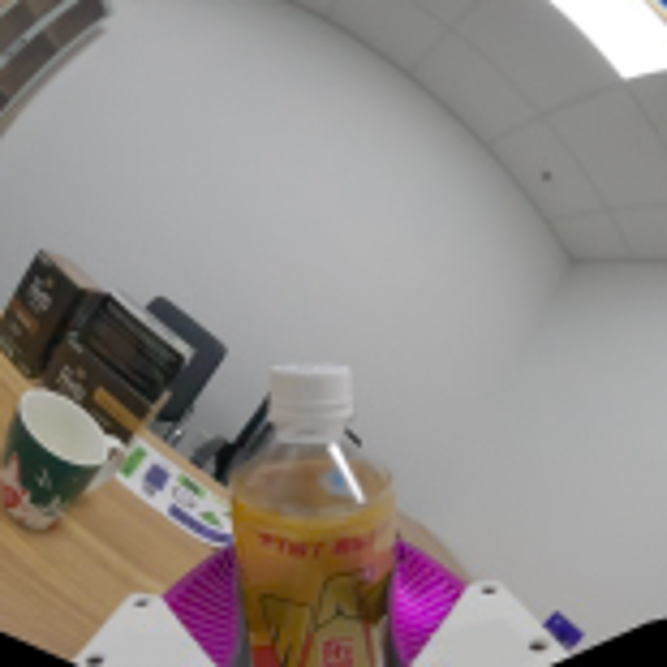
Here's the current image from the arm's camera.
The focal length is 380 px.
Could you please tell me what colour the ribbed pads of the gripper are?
The ribbed pads are a bright magenta-purple.
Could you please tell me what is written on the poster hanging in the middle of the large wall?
There is no poster in the middle of that wall, which is plain and bare.
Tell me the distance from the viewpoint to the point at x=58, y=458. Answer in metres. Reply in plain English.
0.196 m, roughly.
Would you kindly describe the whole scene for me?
A gripper is holding a bottle of amber-coloured drink in front of a wooden table in a room with pale walls and a tiled ceiling. A mug and some dark boxes stand on the table to the left, with what looks like a dark chair behind them. A bright ceiling light is visible at the top right.
